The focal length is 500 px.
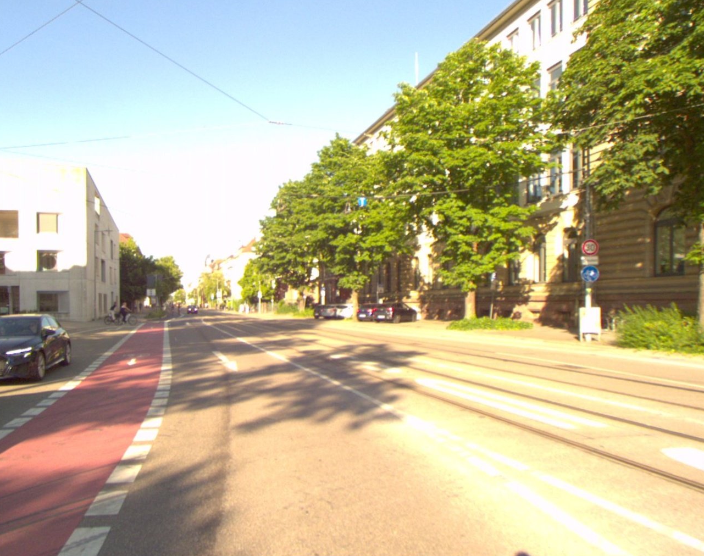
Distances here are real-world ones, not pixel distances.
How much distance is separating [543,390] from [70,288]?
41.2 metres

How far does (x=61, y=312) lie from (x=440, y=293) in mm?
31955

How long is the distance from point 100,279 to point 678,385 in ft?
161

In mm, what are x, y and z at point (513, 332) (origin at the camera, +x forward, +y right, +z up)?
(26509, 7561, -2759)

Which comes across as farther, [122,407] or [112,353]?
[112,353]

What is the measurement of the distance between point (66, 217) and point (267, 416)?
41.7m

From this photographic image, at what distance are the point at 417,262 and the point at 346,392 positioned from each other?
37.4 m

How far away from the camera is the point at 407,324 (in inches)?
1405

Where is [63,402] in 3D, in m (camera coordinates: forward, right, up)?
(8.03, -5.17, -2.21)

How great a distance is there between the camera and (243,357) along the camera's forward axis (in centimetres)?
1445

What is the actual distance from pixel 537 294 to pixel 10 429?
96.8ft

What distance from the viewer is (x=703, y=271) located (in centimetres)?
1664

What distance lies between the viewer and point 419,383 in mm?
10426

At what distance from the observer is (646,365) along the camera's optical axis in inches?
576

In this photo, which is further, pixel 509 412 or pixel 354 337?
pixel 354 337

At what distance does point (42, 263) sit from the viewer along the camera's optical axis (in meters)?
39.9

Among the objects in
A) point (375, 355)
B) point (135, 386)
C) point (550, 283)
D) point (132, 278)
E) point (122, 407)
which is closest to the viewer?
point (122, 407)

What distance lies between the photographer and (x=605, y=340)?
2161 centimetres

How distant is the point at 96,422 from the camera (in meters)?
6.68

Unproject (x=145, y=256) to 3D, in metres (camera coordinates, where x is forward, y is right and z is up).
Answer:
(72.87, -32.19, 3.37)

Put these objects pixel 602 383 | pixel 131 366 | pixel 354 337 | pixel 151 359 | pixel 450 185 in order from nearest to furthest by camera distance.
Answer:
pixel 602 383, pixel 131 366, pixel 151 359, pixel 354 337, pixel 450 185

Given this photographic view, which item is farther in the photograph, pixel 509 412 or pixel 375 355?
pixel 375 355

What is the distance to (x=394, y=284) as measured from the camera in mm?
48923
